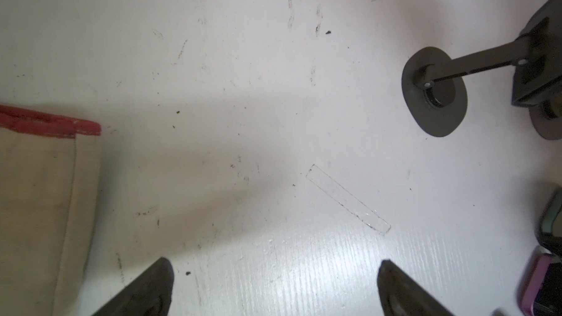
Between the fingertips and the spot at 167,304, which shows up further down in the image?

the spot at 167,304

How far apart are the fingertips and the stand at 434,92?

216 mm

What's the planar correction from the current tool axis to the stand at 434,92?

155 mm to the right, 46 mm up

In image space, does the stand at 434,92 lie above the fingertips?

yes

